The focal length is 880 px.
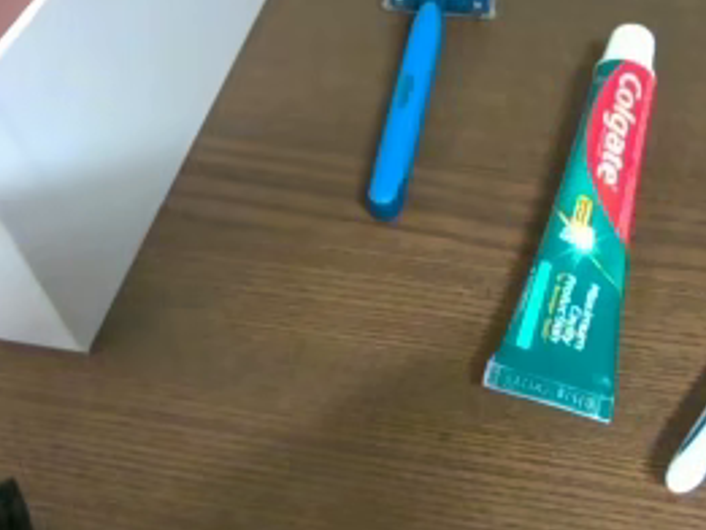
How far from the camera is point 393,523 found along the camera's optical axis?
22.1cm

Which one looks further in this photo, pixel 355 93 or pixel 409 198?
pixel 355 93

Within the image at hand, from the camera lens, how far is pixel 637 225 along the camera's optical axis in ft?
0.876

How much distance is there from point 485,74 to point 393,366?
12.5cm

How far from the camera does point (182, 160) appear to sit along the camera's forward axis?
0.302m

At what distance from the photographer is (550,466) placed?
0.224 m

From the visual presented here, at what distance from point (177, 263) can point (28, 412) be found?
5.9cm

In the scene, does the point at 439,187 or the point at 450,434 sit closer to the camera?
the point at 450,434

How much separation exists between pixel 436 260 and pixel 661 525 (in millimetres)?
99

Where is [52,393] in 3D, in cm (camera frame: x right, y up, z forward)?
(-8.1, -3.5, 25.4)

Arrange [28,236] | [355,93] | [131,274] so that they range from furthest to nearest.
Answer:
[355,93] > [131,274] > [28,236]

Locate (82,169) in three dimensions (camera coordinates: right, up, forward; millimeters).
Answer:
(-71, 26, 243)

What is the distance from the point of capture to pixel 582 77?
0.310m

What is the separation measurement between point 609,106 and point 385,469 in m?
0.133

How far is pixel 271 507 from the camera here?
22.7cm

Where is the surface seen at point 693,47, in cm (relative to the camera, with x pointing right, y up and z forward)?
(12.9, 8.2, 31.4)

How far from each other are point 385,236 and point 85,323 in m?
0.090

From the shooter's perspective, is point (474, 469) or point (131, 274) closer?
point (474, 469)

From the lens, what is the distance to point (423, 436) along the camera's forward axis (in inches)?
9.20

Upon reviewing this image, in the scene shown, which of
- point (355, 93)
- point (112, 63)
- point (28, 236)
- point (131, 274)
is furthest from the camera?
point (355, 93)

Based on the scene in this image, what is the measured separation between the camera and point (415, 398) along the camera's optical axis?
0.240 meters

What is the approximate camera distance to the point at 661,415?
22.8 cm

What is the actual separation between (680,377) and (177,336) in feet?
0.466
